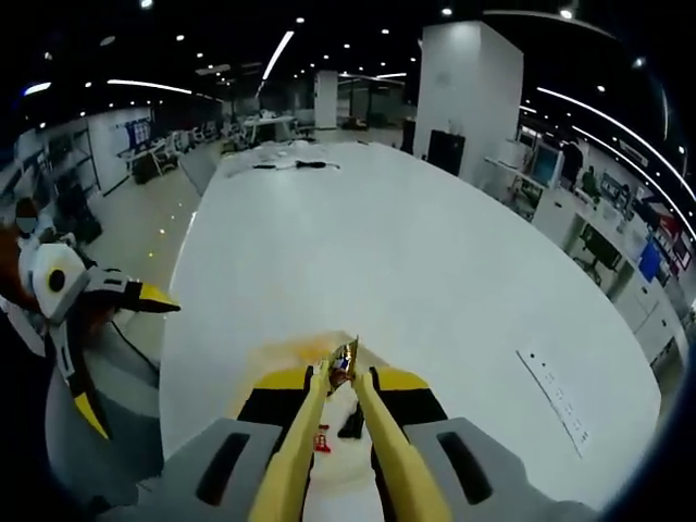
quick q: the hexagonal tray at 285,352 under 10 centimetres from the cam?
Nope
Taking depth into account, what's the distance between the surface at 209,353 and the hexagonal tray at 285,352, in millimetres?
It comes to 126 millimetres.
